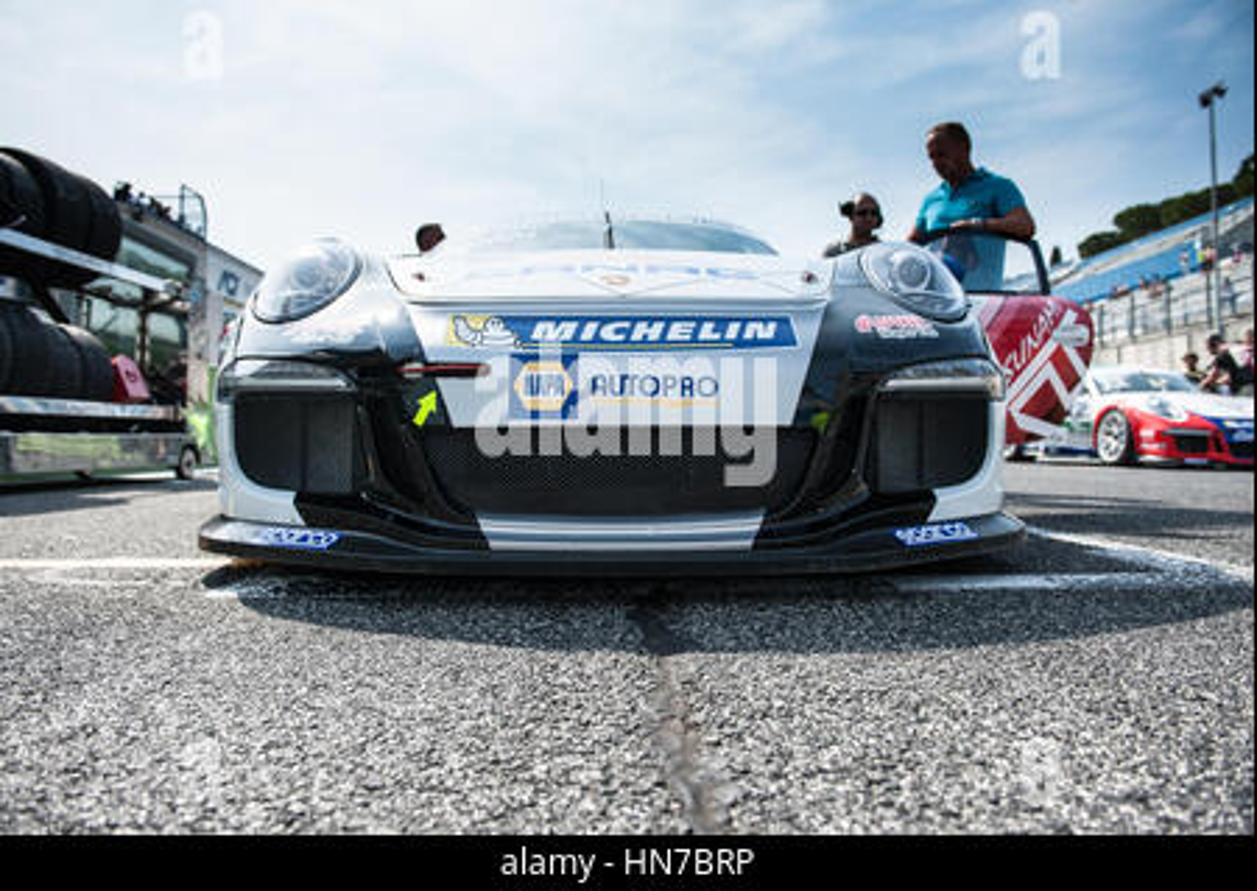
the sponsor decal @ (x=621, y=333) real-world length: 0.8 metres
depth at the car hood @ (x=613, y=275): 2.2 metres
the car grille @ (x=610, y=479) long side: 0.8 metres
the front splitter @ (x=590, y=560) size along longest axis: 1.7 metres
lens-to-sponsor decal @ (x=621, y=333) distance: 2.0 metres
the car hood @ (x=613, y=275) longest visible dimension: 1.1 metres
